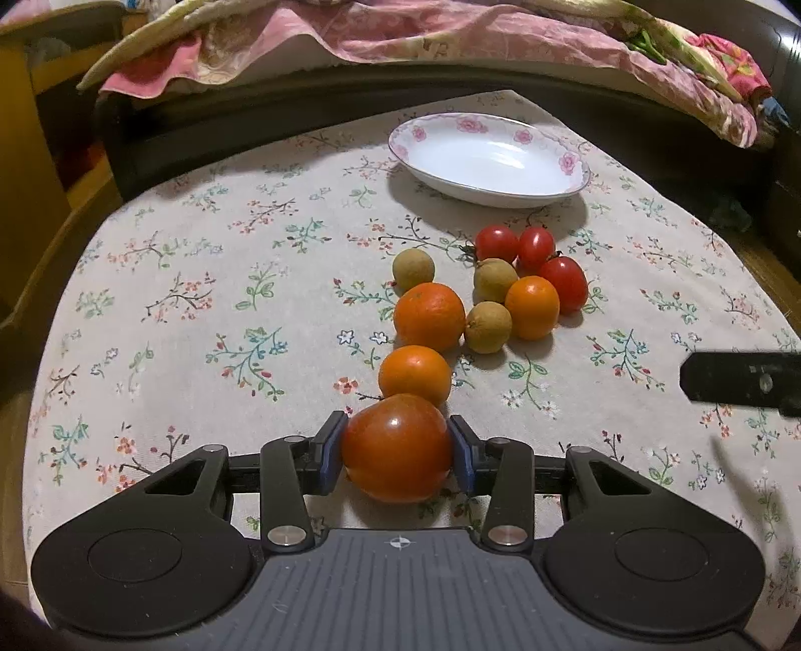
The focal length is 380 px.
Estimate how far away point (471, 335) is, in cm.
18.9
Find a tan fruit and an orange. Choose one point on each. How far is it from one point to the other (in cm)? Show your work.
Tan fruit: pixel (488, 331), depth ≈ 18.7 cm
Orange: pixel (429, 315), depth ≈ 18.1 cm
Offset across the image ≈ 3.1 cm
Depth offset = 18.7 − 18.1 = 0.6 cm
Straight-line distance = √(offset across the image² + depth offset²) = √(3.1² + 0.6²) = 3.2 cm
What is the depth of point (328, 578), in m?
0.050
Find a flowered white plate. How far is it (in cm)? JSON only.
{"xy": [482, 159], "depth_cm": 33.4}
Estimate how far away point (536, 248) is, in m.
0.229
